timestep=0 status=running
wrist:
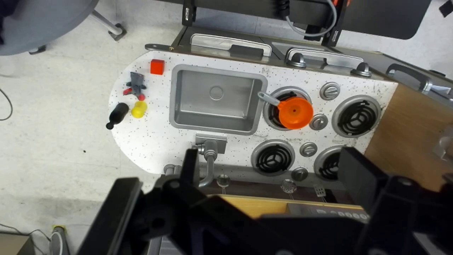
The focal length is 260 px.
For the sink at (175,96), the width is 25 centimetres.
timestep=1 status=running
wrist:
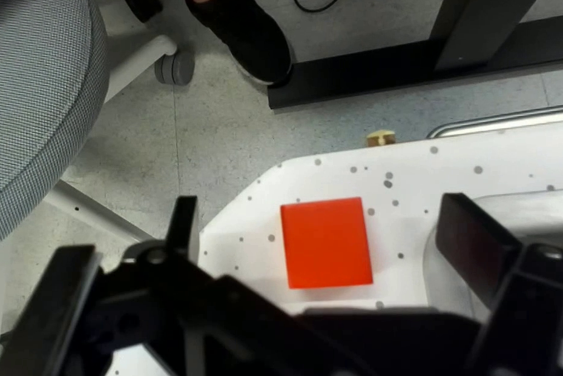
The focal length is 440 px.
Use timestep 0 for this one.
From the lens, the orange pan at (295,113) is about 70 centimetres away.
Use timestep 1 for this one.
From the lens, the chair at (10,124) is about 36 centimetres away.
